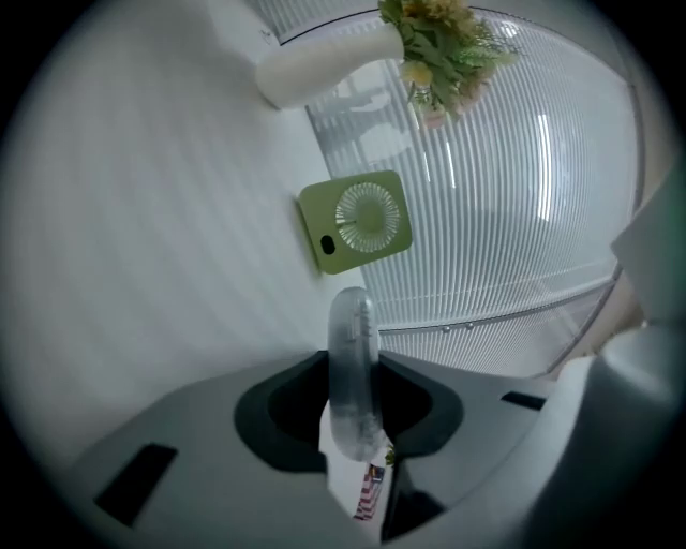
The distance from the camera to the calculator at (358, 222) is 0.226 meters.
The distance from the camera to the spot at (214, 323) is 0.083 meters.
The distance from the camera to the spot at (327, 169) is 0.392 meters.
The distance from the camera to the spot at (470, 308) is 0.538 meters.
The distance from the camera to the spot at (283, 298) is 0.153 meters.
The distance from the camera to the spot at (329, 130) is 0.330 meters.
